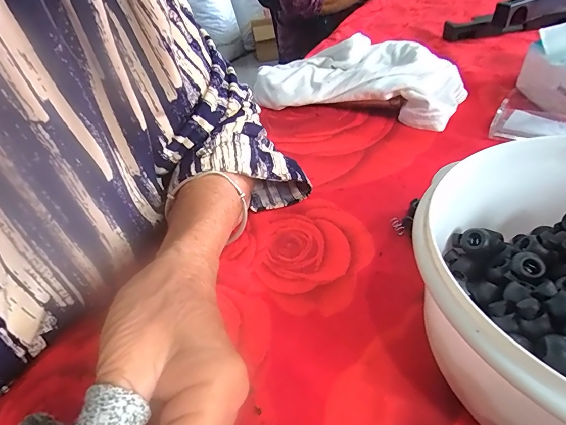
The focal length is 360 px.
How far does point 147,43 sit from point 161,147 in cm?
6.9

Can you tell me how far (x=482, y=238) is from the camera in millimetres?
198

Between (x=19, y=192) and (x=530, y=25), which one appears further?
(x=530, y=25)

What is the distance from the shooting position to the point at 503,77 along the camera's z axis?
1.377 ft

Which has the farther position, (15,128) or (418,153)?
(418,153)

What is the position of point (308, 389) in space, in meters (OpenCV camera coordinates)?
(0.013, 0.091, 0.185)

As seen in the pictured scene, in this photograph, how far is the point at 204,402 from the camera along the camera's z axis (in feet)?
0.426

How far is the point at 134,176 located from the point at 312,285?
14.2cm

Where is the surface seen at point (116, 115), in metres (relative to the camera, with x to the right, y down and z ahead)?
(-0.102, -0.059, 0.219)

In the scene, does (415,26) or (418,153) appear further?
(415,26)

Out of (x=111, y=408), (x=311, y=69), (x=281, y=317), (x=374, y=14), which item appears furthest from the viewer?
(x=374, y=14)

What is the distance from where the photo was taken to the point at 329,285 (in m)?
0.233

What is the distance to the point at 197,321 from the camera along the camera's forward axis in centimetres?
15.2

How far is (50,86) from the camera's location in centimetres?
18.3

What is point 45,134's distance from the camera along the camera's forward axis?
0.591 feet

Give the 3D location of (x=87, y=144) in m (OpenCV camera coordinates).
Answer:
(-0.109, -0.038, 0.199)

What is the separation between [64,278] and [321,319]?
5.88 inches

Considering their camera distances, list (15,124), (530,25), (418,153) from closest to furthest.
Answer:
(15,124) < (418,153) < (530,25)

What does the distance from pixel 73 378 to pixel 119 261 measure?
0.070 m

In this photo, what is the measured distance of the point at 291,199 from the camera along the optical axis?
299mm

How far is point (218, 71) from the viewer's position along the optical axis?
0.906 feet

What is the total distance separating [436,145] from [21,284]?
340mm

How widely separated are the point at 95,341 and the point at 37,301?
0.042 meters
